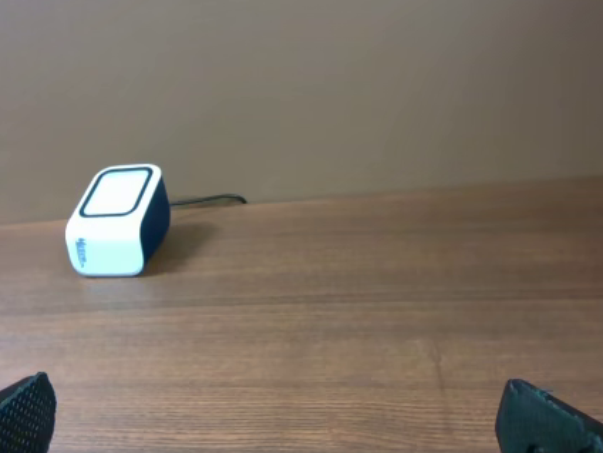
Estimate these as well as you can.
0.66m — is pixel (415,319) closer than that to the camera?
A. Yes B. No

A. Yes

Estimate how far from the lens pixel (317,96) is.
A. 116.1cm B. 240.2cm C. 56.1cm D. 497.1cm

C. 56.1cm

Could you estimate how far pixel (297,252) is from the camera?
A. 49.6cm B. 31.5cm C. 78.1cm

A. 49.6cm

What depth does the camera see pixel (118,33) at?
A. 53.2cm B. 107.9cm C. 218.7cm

A. 53.2cm

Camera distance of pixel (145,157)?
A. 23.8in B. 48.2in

A. 23.8in

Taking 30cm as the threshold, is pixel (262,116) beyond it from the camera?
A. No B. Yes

B. Yes

